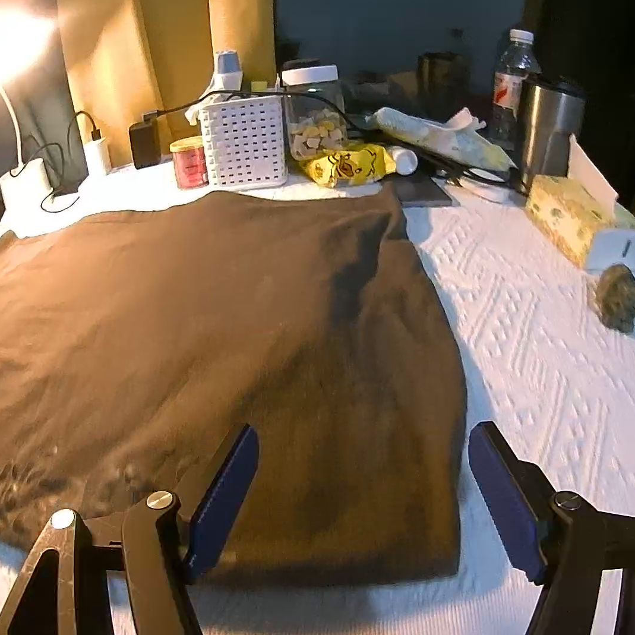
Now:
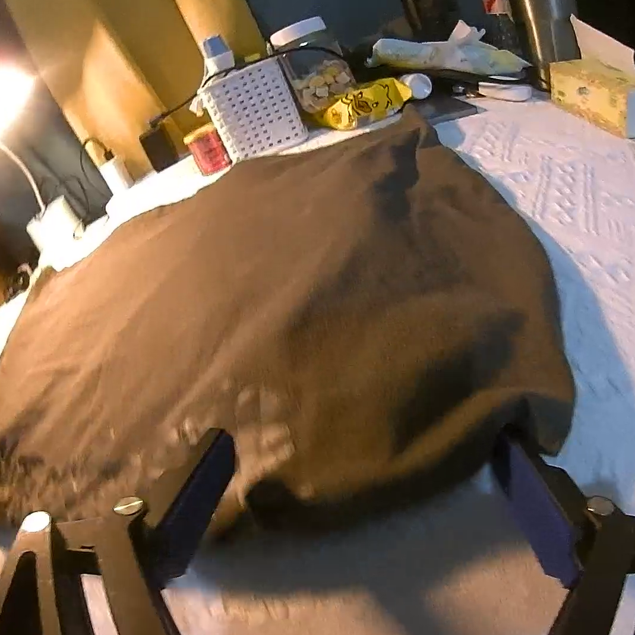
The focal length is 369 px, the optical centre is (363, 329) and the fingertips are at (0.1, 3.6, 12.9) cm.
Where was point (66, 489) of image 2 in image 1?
[6, 489]
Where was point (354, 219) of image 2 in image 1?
[308, 306]
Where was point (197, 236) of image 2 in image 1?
[161, 264]
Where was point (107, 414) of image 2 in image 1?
[51, 429]
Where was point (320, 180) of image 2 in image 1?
[286, 246]
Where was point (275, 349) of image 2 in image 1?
[217, 424]
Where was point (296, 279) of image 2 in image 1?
[246, 352]
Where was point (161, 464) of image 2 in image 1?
[102, 497]
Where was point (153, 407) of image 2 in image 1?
[97, 439]
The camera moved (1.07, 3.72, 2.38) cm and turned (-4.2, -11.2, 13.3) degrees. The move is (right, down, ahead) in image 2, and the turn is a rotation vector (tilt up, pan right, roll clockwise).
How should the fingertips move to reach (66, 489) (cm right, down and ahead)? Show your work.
In image 1: (6, 489)
Lens distortion: too large to triangulate
Estimated depth ≈ 14.0 cm
Right of the camera ≈ -16.6 cm
Down from the camera ≈ 8.9 cm
Offset = (right, down, depth) - fingertips = (-16.6, 8.9, 14.0) - (0.1, 3.6, 12.9) = (-16.7, 5.3, 1.1) cm
If I closed now, would that point be between the fingertips? no
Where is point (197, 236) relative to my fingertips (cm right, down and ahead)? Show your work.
In image 1: (161, 264)
Lens distortion: too large to triangulate
Estimated depth ≈ 27.0 cm
Right of the camera ≈ -13.5 cm
Down from the camera ≈ -7.5 cm
Offset = (right, down, depth) - fingertips = (-13.5, -7.5, 27.0) - (0.1, 3.6, 12.9) = (-13.6, -11.1, 14.1) cm
If I closed now, would that point be between the fingertips? no
